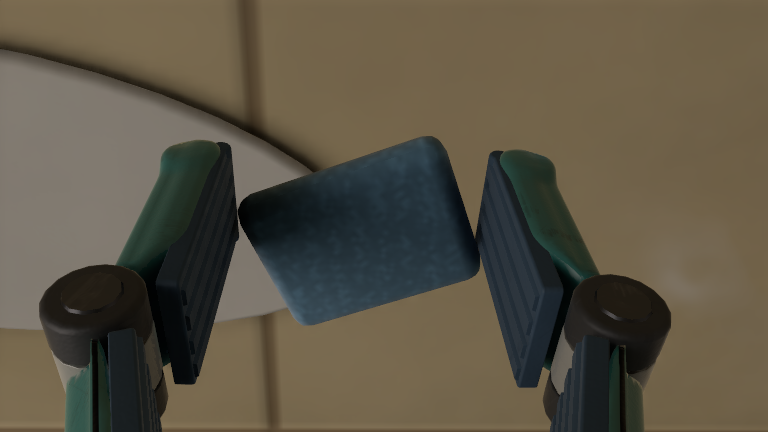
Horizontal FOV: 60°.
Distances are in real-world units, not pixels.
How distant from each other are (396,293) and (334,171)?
0.033 metres

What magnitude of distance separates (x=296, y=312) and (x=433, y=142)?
52 millimetres

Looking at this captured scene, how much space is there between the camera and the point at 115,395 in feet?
0.278

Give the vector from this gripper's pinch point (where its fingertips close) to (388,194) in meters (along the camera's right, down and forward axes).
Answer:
(0.006, -0.007, 0.000)

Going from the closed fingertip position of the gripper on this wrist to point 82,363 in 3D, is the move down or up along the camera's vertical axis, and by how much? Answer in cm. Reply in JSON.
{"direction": "down", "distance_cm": 1.9}

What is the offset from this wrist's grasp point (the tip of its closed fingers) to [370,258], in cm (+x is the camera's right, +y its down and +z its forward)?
(0.2, 0.7, 1.0)

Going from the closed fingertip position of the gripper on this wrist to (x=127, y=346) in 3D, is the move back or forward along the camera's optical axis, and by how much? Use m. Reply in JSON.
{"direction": "back", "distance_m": 0.045}

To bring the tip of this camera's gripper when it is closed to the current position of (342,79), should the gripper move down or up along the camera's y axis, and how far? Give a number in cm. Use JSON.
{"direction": "up", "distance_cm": 5.3}

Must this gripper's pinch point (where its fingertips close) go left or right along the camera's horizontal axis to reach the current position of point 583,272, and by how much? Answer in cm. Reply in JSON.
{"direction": "right", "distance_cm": 3.8}

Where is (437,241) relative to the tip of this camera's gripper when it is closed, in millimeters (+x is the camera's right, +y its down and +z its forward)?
(16, 3, 8)

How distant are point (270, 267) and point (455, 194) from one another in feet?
0.143

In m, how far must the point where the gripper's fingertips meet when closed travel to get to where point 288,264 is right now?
0.021

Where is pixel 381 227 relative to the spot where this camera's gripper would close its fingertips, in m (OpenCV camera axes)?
(0.004, 0.000, 0.005)

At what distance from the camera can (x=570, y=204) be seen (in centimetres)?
28.6

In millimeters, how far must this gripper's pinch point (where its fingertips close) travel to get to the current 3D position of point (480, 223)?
28

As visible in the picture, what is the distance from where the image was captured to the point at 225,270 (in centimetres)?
13.6

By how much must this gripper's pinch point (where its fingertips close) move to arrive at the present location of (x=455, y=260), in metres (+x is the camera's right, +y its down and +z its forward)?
(0.021, 0.007, 0.011)

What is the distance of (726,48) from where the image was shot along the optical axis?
248 millimetres

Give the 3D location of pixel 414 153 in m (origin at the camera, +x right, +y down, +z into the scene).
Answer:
(0.006, -0.012, 0.133)

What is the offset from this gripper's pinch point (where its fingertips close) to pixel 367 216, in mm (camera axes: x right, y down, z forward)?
(1, -2, 3)
